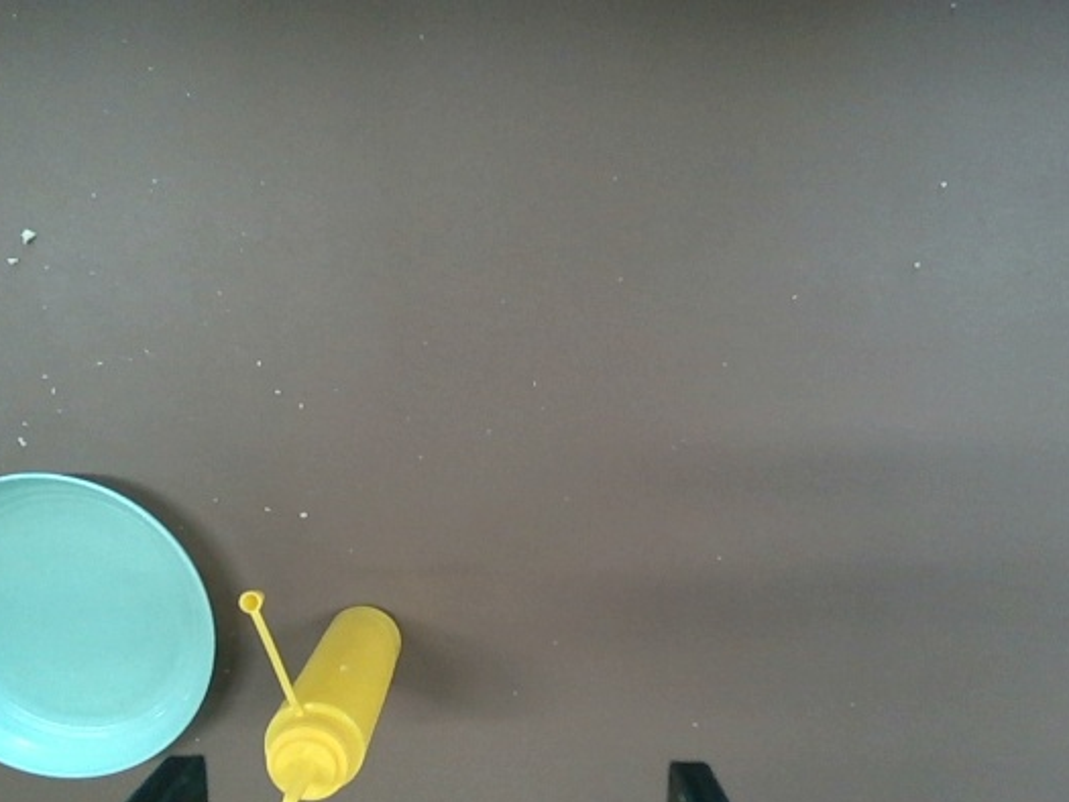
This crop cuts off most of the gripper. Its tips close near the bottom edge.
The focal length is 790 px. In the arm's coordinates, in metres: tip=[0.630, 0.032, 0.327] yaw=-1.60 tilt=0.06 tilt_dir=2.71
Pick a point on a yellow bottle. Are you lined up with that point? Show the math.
Yellow bottle: at (318, 733)
Going straight down, the gripper lands at: (487, 499)
Error right in the image: about -0.074 m
Error up in the image: about -0.082 m
Image right, in the arm's axes = (cos(yaw), sin(yaw)) = (cos(-1.60), sin(-1.60)) = (-0.029, -1.000)
Image up, in the arm's axes = (-sin(yaw), cos(yaw)) = (1.000, -0.029)
Move = error right * image right + error up * image up = -0.074 * (-0.029, -1.000) + (-0.082) * (1.000, -0.029) = (-0.080, 0.076) m
Target = tip + move = (0.630, 0.032) + (-0.080, 0.076) = (0.550, 0.108) m
Distance to move = sqrt((-0.080)^2 + 0.076^2) = 0.110 m
Lined up (within 0.02 m)? 0.110 >= 0.02, so no
